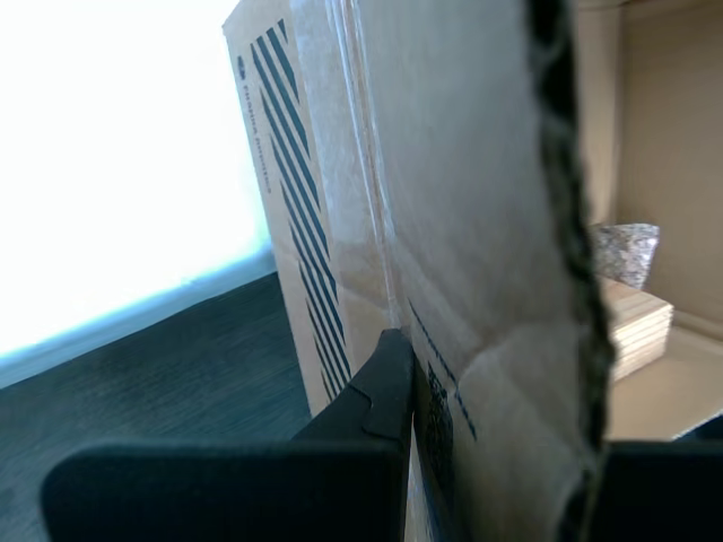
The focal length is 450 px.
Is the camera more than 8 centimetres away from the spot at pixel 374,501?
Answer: nope
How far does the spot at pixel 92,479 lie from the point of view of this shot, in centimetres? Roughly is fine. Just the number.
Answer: 3
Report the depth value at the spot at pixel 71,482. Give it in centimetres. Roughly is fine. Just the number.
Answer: 3
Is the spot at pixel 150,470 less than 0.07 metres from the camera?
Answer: yep
